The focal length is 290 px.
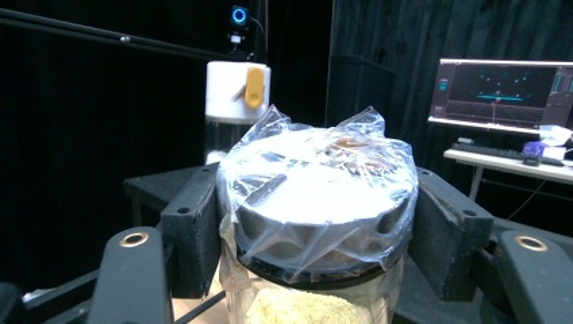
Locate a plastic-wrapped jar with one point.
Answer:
[315, 203]

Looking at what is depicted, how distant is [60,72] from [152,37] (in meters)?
0.35

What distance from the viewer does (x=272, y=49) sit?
5.005 ft

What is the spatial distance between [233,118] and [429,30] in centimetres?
205.3

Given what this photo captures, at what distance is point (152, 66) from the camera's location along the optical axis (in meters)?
1.13

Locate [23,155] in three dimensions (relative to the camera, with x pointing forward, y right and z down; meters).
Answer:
(0.892, -0.802, -0.018)

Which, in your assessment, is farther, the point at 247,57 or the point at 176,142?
the point at 247,57

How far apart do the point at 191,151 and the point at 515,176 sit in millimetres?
1673

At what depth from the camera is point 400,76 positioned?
79.16 inches

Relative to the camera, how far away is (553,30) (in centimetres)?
152.5

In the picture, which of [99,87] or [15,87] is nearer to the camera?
[15,87]

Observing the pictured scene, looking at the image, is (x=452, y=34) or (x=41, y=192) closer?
(x=41, y=192)

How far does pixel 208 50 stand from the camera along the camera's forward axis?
134.8cm

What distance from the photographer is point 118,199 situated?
114.7cm

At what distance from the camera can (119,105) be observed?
3.513 ft

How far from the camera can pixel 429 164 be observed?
194.0 cm

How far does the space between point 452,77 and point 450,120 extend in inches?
9.20

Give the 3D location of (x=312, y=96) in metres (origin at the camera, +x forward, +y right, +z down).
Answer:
(1.435, 0.131, -0.319)
